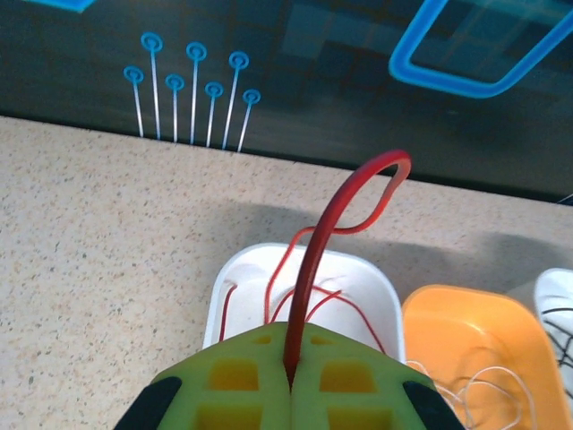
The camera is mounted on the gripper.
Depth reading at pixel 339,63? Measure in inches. 12
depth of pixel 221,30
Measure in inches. 11
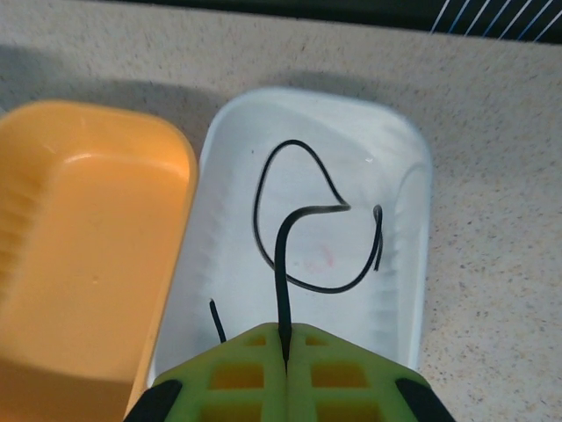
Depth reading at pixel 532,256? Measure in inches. 12
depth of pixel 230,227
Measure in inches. 11
